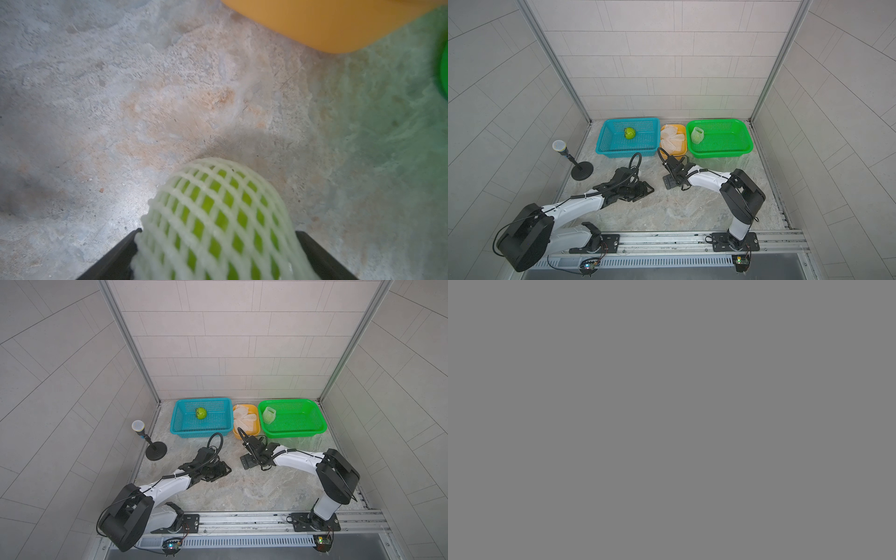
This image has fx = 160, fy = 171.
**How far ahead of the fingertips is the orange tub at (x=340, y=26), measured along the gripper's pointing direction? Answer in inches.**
Projected onto the approach axis, the distance from the fingertips to the orange tub at (x=340, y=26) comes to 1.8 in.

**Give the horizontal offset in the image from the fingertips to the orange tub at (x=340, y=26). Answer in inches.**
Seen from the wrist camera, the orange tub at (x=340, y=26) is offset from the fingertips by 2.7 in to the right.

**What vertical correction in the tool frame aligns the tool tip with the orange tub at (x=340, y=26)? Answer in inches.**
To bring the jaws onto the orange tub at (x=340, y=26) vertically in the wrist view, the gripper should travel 4.2 in up.

